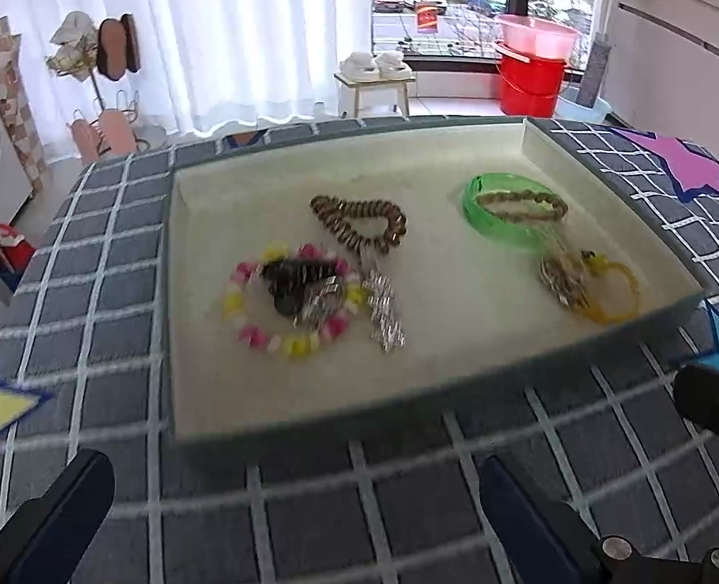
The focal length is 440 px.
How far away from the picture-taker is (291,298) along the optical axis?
21.5 centimetres

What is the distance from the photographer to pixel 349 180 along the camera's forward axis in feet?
1.01

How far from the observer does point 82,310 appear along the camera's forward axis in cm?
22.0

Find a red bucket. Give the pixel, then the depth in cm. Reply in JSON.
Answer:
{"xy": [531, 84], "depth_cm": 161.9}

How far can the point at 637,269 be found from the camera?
254 mm

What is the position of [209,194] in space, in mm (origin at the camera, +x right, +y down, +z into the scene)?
(-103, -70, 288)

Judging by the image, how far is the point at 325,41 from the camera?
153.7 cm

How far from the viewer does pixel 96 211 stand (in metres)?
0.29

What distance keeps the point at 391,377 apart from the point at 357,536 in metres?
0.07

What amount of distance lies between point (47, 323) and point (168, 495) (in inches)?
5.59

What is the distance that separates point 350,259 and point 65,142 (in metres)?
1.90

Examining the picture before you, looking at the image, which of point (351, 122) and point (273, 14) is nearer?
point (351, 122)

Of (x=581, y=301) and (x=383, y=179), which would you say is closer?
(x=581, y=301)

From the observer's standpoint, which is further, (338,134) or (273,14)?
(273,14)

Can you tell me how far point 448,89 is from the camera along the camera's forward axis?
1.87 metres

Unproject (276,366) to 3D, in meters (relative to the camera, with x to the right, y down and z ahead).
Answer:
(-0.037, 0.034, 0.193)

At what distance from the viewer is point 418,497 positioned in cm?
15.5

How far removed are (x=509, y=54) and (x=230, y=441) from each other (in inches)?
75.29
